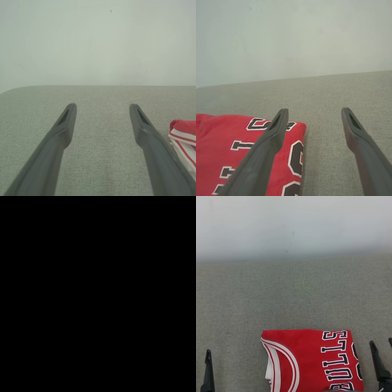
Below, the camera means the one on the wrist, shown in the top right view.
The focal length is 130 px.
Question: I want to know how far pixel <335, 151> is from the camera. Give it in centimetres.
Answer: 18.2

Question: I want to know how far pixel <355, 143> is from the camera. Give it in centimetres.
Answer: 7.7

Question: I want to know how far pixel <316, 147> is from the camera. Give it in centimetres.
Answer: 19.7

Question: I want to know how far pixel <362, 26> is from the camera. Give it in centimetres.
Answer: 49.9

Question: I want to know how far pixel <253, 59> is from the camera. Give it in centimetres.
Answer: 70.5

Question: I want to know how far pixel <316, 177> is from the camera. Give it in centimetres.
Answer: 16.1

